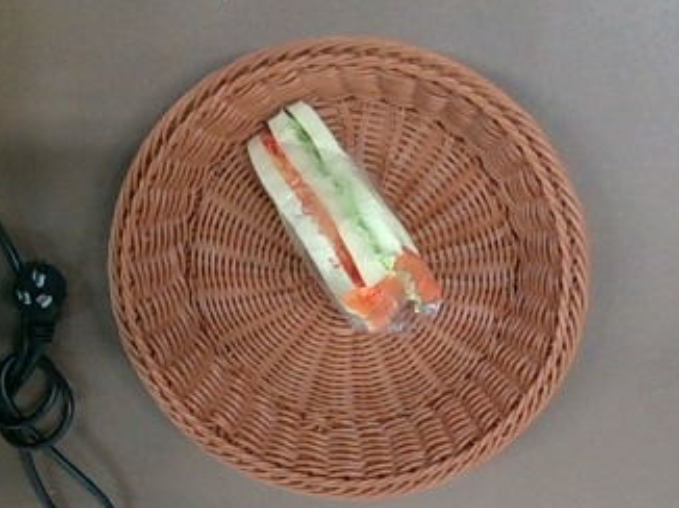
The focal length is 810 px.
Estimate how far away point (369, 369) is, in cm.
55.5
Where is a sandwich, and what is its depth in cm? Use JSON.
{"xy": [340, 215], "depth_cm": 44.2}
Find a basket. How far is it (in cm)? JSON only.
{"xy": [503, 375], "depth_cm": 53.0}
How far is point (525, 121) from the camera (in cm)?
46.1
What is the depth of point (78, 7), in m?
0.509
